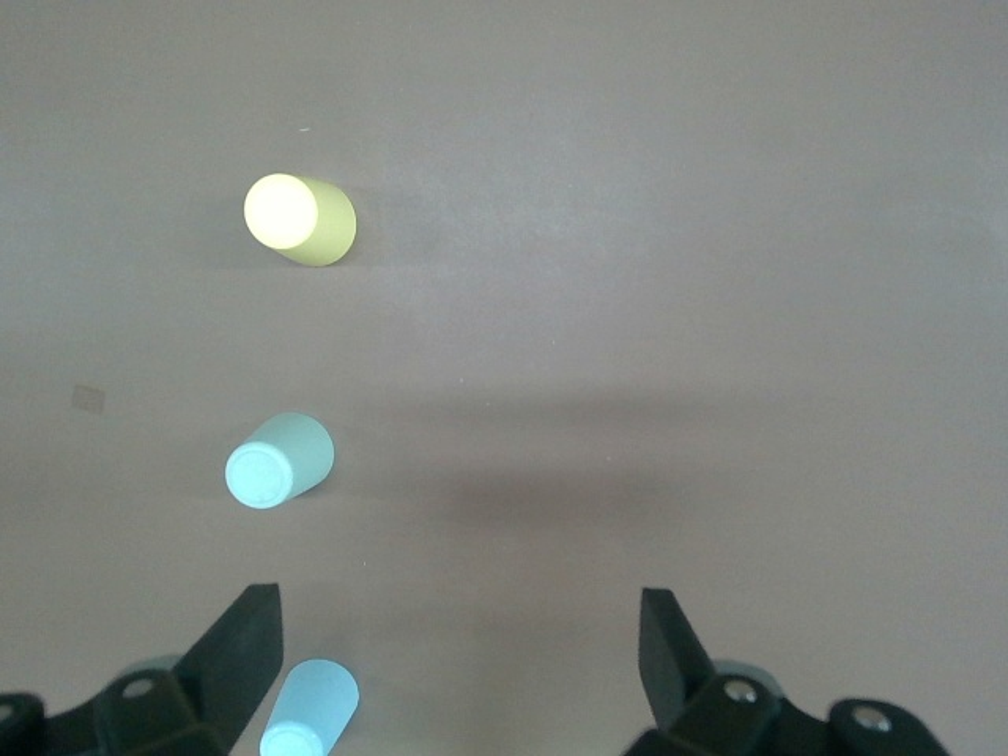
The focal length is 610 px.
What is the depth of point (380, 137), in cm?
53.6
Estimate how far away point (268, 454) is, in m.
0.485
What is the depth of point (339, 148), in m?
0.537
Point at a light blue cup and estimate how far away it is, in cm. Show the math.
Pixel: (289, 455)
Edge pixels: (231, 493), (324, 431)
Size in pixels = √((324 − 231)² + (493 − 431)²) = 112 px
Actual size ≈ 9.6 cm
Distance = focal length × actual size / size in pixels = 610 × 9.6 / 112 = 52.3 cm
